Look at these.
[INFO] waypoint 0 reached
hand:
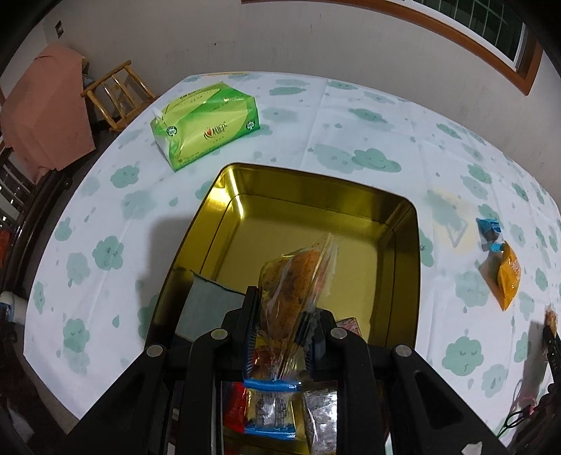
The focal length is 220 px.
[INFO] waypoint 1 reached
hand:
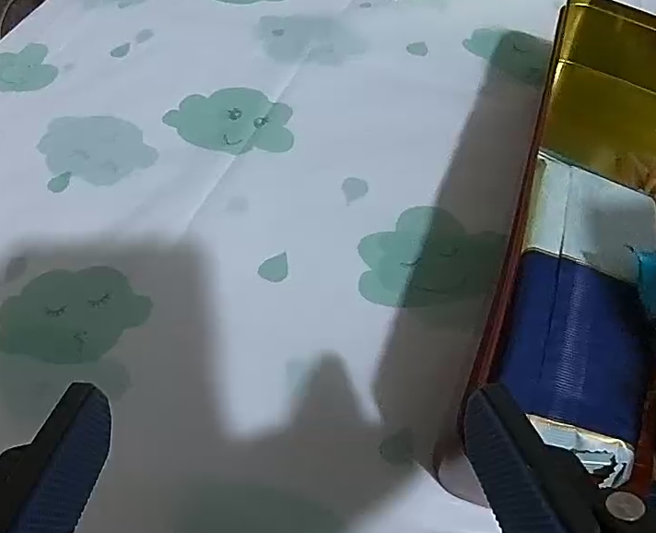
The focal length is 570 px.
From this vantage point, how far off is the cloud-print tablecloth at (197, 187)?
245 mm
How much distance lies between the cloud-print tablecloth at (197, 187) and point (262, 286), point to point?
59 mm
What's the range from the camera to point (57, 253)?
228 mm
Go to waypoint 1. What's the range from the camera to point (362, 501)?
176 mm
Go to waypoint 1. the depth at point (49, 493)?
77 mm
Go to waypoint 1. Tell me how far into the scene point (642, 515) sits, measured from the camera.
71 mm
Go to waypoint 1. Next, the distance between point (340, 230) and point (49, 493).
170 mm
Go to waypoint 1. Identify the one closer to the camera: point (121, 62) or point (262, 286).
point (262, 286)
